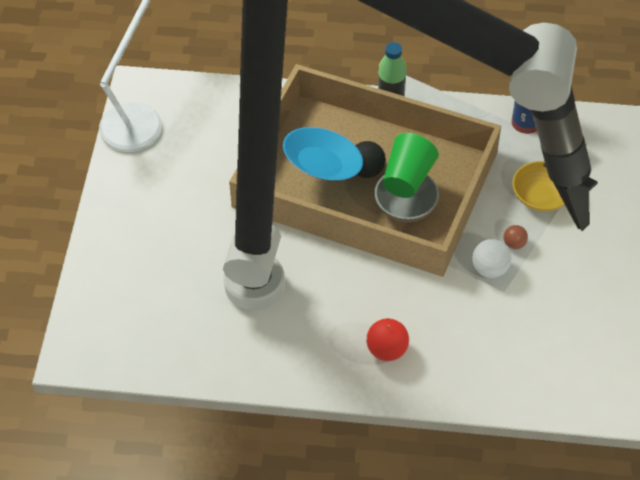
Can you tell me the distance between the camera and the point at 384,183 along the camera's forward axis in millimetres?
2468

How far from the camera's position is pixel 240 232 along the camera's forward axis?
2.272m

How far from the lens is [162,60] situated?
3781mm

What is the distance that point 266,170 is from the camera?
2133mm

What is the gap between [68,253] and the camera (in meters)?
2.479

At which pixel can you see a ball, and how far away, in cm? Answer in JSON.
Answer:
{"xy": [371, 159], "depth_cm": 252.0}

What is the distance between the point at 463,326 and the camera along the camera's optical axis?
238.6cm

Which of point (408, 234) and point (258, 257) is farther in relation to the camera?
point (408, 234)

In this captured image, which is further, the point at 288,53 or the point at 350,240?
the point at 288,53

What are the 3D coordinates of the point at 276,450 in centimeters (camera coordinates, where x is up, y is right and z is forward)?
(-45.9, -9.5, 309.7)

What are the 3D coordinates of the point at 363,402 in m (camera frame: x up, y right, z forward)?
(-0.263, 0.070, 2.301)

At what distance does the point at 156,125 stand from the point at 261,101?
66.7 centimetres

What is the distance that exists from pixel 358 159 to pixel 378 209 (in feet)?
0.317

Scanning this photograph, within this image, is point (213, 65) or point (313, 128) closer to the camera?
point (313, 128)

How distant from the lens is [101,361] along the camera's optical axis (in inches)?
92.51

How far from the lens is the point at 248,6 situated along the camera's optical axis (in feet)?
6.092

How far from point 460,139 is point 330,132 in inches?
9.67

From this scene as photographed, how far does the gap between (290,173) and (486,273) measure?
41.5cm
